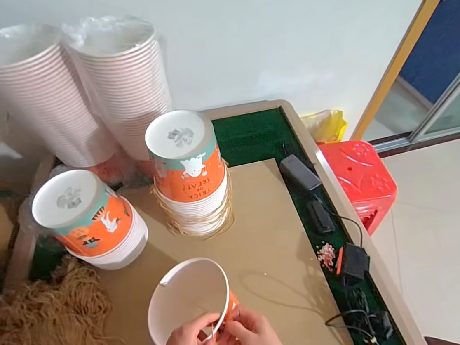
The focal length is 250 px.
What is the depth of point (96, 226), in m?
0.511
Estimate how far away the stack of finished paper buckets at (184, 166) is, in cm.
59.4
